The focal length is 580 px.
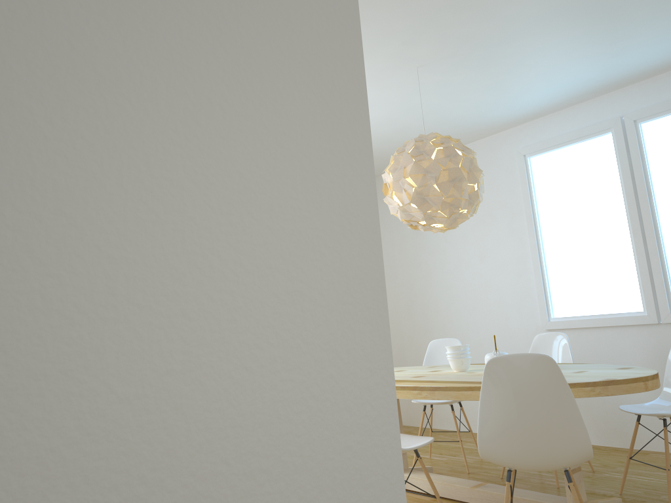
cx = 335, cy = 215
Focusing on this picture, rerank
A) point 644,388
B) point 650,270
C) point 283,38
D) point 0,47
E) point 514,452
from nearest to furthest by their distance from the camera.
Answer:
1. point 0,47
2. point 283,38
3. point 514,452
4. point 644,388
5. point 650,270

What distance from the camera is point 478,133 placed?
5.35m

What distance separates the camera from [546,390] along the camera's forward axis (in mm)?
2206

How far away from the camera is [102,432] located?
0.28m

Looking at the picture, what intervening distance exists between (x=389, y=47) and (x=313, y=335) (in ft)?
11.1

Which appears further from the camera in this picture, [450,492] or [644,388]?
[450,492]

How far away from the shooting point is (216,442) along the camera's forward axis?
316 millimetres

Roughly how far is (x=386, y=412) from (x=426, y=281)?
5640 millimetres

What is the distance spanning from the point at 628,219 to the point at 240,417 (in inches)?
183

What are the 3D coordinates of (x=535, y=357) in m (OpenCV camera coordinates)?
(0.76, 0.54, 2.21)

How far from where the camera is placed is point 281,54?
0.40 meters

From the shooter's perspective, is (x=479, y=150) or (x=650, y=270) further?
(x=479, y=150)

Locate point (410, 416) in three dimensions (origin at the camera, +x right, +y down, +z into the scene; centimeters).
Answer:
(78, 209, 600)

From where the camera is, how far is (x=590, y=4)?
3226 mm

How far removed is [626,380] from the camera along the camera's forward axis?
260 centimetres

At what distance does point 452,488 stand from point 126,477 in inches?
140

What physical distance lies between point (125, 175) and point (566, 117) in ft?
16.6

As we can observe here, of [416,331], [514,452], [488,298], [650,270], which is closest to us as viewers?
[514,452]

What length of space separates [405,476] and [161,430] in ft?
12.4

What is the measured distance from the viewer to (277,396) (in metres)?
0.35

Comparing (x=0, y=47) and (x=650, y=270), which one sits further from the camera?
(x=650, y=270)

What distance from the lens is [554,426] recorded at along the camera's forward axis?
7.25 ft

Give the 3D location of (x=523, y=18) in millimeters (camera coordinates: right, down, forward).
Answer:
(1074, -1127, 3317)
